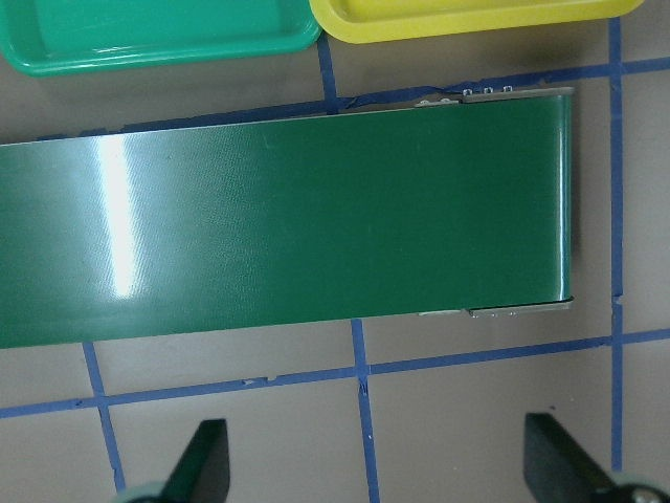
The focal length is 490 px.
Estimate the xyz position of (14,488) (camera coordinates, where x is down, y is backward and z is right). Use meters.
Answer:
(0.234, -0.475, -0.318)

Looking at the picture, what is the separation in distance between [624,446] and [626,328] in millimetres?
123

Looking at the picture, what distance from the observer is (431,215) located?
355mm

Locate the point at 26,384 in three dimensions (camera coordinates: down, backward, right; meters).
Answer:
(0.123, -0.452, -0.290)

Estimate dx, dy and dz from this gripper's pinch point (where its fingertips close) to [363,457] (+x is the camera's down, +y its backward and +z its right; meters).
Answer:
(0.142, -0.311, 0.014)

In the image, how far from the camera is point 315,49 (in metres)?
0.40

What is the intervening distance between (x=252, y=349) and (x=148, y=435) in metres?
0.14

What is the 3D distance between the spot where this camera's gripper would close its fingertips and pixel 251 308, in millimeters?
220

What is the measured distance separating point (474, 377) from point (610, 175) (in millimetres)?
216

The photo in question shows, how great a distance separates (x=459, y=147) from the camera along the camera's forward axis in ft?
1.13

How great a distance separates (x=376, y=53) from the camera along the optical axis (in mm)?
397

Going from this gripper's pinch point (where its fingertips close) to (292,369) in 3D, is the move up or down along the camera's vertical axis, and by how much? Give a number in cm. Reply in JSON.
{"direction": "down", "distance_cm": 5.2}

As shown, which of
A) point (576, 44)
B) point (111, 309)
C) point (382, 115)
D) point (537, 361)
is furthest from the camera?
point (537, 361)

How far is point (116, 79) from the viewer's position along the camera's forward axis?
15.67 inches

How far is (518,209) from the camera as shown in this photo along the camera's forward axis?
13.97 inches

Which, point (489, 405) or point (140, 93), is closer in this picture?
point (140, 93)

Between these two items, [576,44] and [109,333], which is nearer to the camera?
[109,333]

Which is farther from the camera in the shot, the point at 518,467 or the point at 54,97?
the point at 518,467

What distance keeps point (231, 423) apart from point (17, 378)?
7.99 inches

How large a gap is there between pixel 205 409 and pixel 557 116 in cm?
38.8

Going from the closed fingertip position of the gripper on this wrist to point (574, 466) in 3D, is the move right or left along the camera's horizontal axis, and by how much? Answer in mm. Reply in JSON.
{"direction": "right", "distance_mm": 44}

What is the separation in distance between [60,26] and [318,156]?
241mm

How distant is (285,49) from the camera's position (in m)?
0.37

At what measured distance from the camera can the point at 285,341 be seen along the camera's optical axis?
0.45m

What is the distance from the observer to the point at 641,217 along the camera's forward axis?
1.397 ft

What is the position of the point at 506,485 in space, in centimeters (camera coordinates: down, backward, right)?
(23.1, -48.0, 16.7)

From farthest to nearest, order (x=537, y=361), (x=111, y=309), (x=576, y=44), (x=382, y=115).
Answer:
(x=537, y=361), (x=576, y=44), (x=111, y=309), (x=382, y=115)
